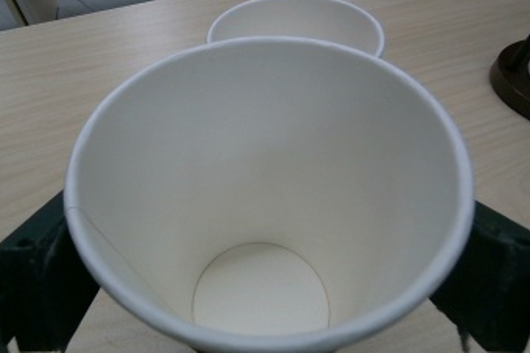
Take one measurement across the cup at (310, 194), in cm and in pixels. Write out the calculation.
Real size ≈ 7.7 cm
Edges: (66, 194), (473, 194)
Size in pixels = 473 - 66 = 407 px
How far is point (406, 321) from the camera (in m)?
0.154
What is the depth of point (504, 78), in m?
0.238
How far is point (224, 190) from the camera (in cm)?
13.0
